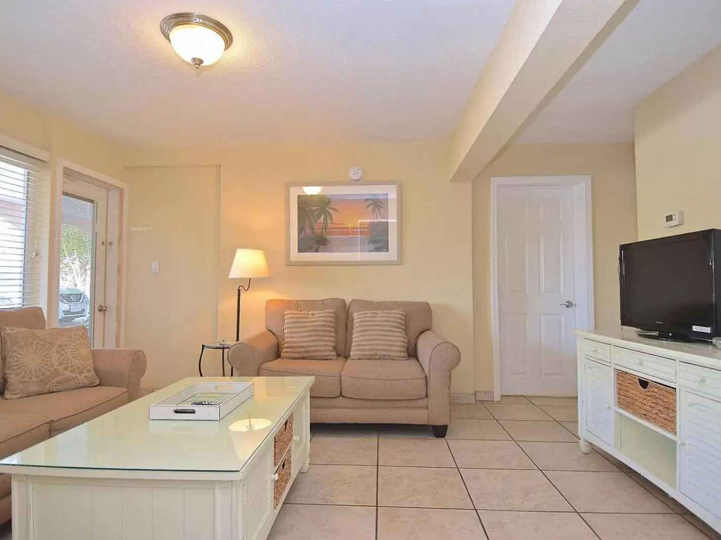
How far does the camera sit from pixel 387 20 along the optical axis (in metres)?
2.05

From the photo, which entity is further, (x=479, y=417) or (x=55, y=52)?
(x=479, y=417)

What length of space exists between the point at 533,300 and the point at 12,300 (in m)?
4.11

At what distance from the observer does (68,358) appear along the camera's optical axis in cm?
235

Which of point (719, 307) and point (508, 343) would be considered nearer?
point (719, 307)

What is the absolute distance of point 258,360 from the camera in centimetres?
297

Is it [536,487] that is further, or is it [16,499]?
[536,487]

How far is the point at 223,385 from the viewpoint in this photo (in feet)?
6.88

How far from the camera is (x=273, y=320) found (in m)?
3.56

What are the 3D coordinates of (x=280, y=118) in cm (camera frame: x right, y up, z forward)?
(-60, 115, 324)

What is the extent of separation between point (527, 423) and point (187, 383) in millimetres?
2388

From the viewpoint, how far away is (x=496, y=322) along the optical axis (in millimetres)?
3826

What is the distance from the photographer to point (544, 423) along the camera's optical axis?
125 inches

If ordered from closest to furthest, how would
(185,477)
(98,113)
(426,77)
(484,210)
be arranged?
(185,477) → (426,77) → (98,113) → (484,210)

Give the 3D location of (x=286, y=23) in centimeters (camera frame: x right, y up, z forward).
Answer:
(-36, 118, 206)

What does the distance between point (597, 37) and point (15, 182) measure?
12.0 ft

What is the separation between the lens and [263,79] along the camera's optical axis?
261 centimetres

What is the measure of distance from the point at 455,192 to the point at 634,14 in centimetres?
188

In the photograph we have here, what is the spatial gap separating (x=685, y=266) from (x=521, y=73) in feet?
4.03

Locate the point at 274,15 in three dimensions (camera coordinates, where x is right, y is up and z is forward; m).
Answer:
(-0.40, 1.19, 2.00)

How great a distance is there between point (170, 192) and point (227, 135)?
0.88m

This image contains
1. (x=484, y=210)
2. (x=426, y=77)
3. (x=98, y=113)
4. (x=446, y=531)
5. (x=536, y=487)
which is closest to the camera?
(x=446, y=531)

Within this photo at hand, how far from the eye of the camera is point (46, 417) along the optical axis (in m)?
1.88
